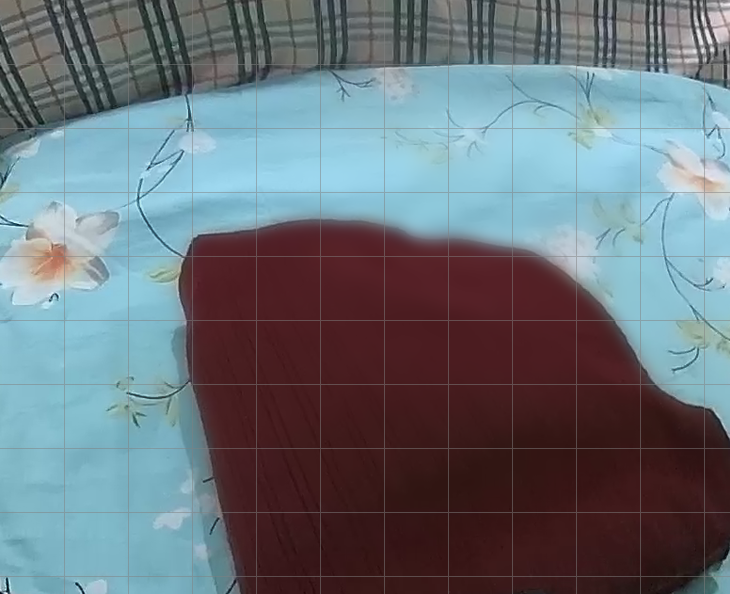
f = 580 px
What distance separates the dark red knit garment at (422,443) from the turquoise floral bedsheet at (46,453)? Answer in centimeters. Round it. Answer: The segment joining the dark red knit garment at (422,443) and the turquoise floral bedsheet at (46,453) has a length of 20 centimeters.
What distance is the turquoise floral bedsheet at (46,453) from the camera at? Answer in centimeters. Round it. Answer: The turquoise floral bedsheet at (46,453) has a depth from the camera of 27 centimeters.
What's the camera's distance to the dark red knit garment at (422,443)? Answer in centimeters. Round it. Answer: Seen from the camera, the dark red knit garment at (422,443) lies at a depth of 21 centimeters.
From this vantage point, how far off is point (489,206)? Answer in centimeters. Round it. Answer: Point (489,206) sits 45 centimeters from the camera.
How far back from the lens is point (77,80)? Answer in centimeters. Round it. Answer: As far as I can tell, point (77,80) is 48 centimeters from the camera.
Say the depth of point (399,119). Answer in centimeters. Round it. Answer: The camera sees point (399,119) at a depth of 52 centimeters.
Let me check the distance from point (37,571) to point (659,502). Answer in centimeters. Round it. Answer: The straight-line distance between point (37,571) and point (659,502) is 29 centimeters.
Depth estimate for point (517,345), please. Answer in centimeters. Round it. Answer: Point (517,345) has a depth from the camera of 26 centimeters.
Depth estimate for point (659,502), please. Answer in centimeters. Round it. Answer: The range from the camera to point (659,502) is 22 centimeters.
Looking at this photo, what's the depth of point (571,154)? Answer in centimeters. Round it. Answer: The camera sees point (571,154) at a depth of 51 centimeters.
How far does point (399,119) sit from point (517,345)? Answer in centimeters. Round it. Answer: The real-world distance between point (517,345) and point (399,119) is approximately 32 centimeters.
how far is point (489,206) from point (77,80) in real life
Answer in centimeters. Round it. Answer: Taking depth into account, point (77,80) and point (489,206) are 39 centimeters apart.
